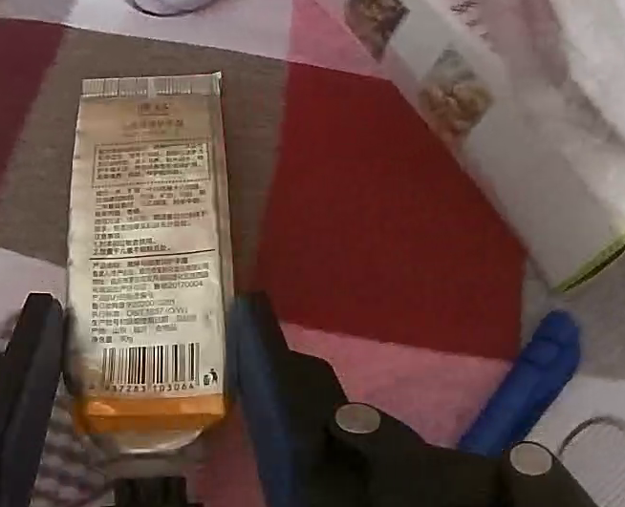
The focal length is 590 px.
Is the spot at pixel (x=417, y=35) nearer to the camera than the spot at pixel (x=298, y=81), or the other way round?
The spot at pixel (x=417, y=35) is closer to the camera.
Depth reading at the spot at pixel (x=226, y=470)? No need to be exact.
Somewhere near 13 cm.
Checking: how far is the spot at pixel (x=617, y=277) from my camera right now? No need to be exact.
Close to 16 cm.
